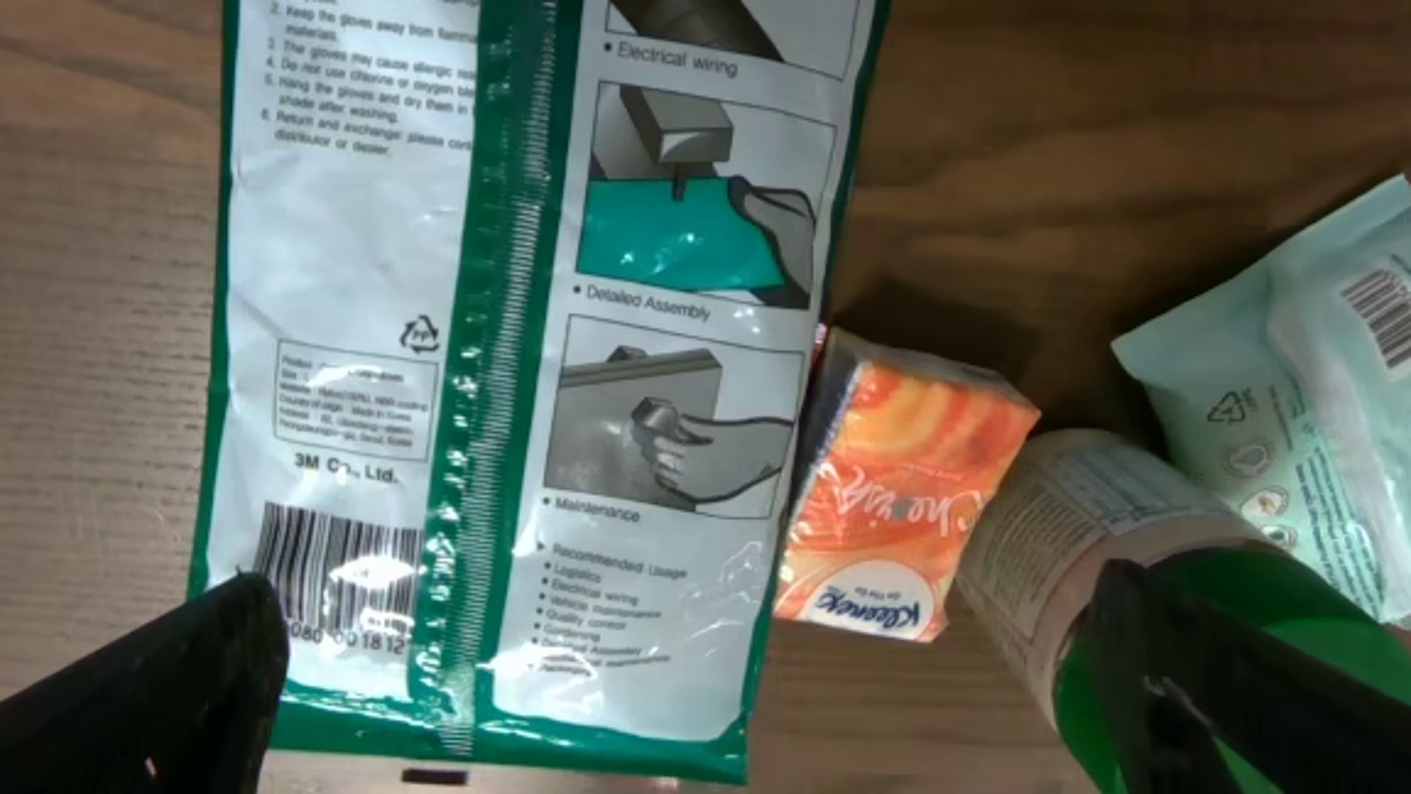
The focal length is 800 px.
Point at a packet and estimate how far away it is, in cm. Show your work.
Location: (513, 332)
Endpoints: (216, 315), (808, 347)
Span in the image = sqrt((808 - 216)^2 + (347 - 315)^2) = 593 px
Actual span ≈ 12.8 cm
Distance = focal length * actual span / span in the image = 800 * 12.8 / 593 = 17.3 cm
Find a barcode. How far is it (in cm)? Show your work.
Location: (339, 562)
Endpoints: (255, 558), (411, 588)
Span in the image = sqrt((411 - 255)^2 + (588 - 558)^2) = 159 px
Actual span ≈ 3.6 cm
Distance = focal length * actual span / span in the image = 800 * 3.6 / 159 = 18.1 cm
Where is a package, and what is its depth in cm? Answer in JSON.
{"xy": [1297, 368], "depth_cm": 20.3}
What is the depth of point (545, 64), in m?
0.157
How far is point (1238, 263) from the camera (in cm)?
21.6
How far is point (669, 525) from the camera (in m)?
0.175
